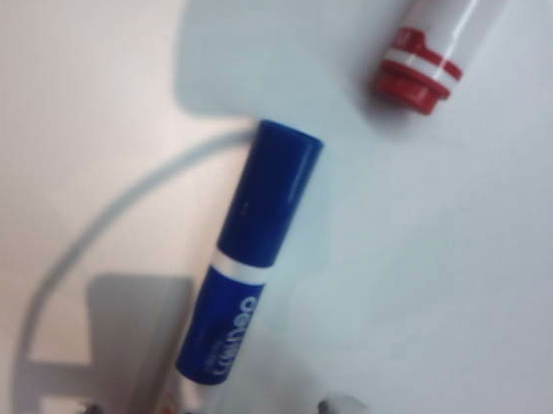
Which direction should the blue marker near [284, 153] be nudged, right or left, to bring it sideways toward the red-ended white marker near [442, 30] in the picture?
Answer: Right.
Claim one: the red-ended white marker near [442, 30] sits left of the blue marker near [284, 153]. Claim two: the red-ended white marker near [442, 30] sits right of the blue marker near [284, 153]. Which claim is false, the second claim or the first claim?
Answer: The first claim.
